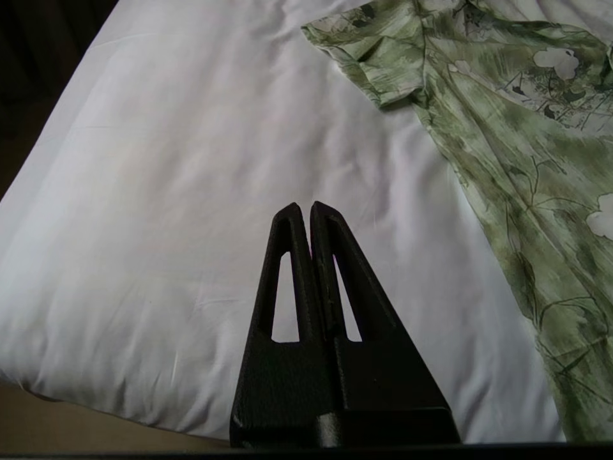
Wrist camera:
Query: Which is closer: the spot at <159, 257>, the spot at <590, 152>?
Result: The spot at <159, 257>.
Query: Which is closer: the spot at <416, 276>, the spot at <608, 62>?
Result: The spot at <416, 276>.
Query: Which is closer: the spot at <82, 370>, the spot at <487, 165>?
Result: The spot at <82, 370>.
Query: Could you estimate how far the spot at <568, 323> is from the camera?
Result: 32.2 centimeters.
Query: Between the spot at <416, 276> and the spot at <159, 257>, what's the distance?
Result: 20.0 centimeters.
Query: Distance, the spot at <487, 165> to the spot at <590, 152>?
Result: 10.1 centimeters.
